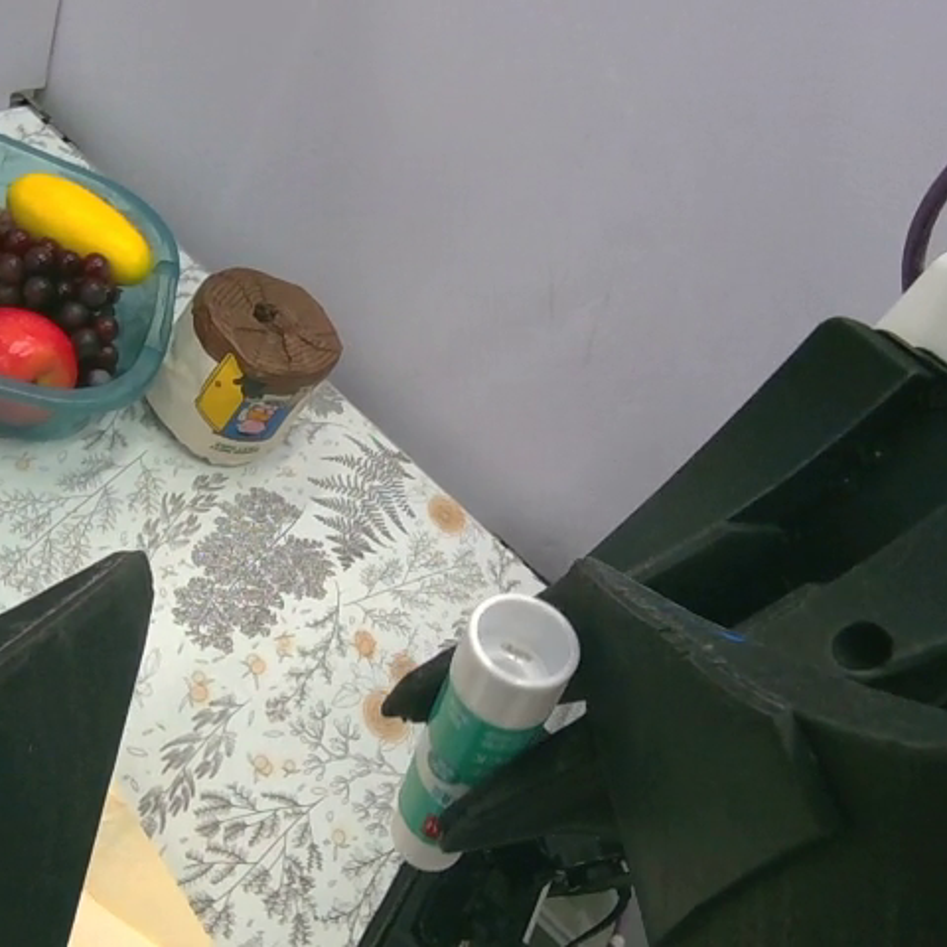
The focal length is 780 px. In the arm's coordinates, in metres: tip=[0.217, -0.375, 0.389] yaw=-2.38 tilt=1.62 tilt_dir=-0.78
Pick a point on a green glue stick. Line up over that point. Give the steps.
Green glue stick: pixel (517, 655)
Going straight down, the gripper lands at: (8, 945)
Offset right in the image ≈ 0.020 m
Offset up in the image ≈ -0.022 m (as if seen from straight overhead; perspective puts the point's pixel above the landing spot)
Image right, in the arm's axes = (cos(yaw), sin(yaw)) = (cos(-2.38), sin(-2.38)) = (-0.724, -0.690)
Image up, in the arm's axes = (-sin(yaw), cos(yaw)) = (0.690, -0.724)
Move = offset right × image right + offset up × image up = 0.020 × (-0.724, -0.690) + (-0.022) × (0.690, -0.724) = (-0.030, 0.002) m
New position = tip + move = (0.217, -0.375) + (-0.030, 0.002) = (0.187, -0.373) m
Length of the move = √((-0.030)² + 0.002²) = 0.030 m
Lined up to begin with (within 0.02 m)? 0.030 ≥ 0.02, so no
